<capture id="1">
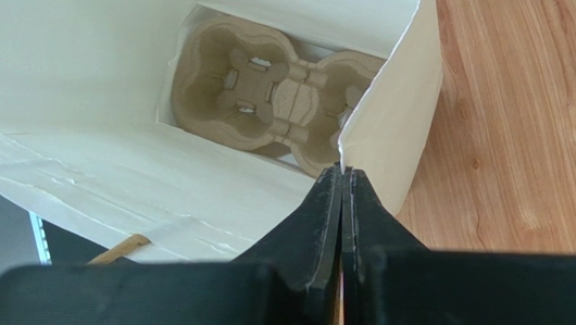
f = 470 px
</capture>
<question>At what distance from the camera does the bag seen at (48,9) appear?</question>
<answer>approximately 0.298 meters</answer>
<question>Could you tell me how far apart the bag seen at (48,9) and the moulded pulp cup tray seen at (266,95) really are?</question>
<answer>approximately 0.177 meters</answer>
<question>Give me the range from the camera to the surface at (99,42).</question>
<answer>approximately 0.340 meters</answer>
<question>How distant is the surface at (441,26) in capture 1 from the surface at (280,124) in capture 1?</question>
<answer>approximately 0.168 meters</answer>
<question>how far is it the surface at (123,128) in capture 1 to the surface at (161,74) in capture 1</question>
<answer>approximately 0.056 meters</answer>
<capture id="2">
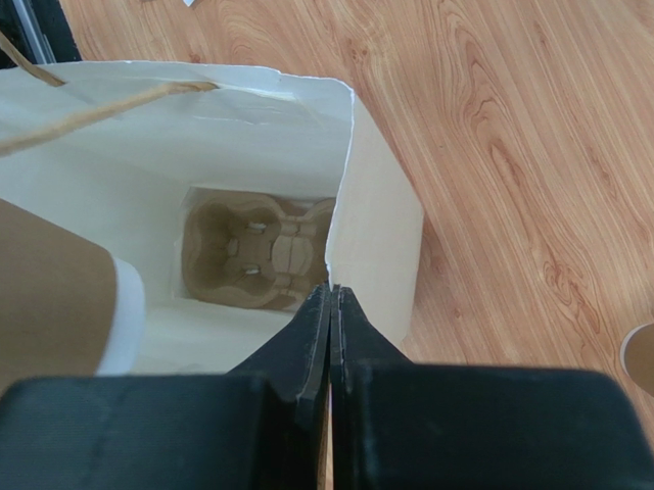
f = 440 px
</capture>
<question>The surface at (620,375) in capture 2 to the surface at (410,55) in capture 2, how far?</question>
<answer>approximately 0.373 meters</answer>
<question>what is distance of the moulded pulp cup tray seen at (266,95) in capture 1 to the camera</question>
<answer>approximately 0.414 meters</answer>
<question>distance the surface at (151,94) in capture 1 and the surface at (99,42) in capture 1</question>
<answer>approximately 0.074 meters</answer>
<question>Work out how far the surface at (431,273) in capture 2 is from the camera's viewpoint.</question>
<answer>approximately 0.435 meters</answer>
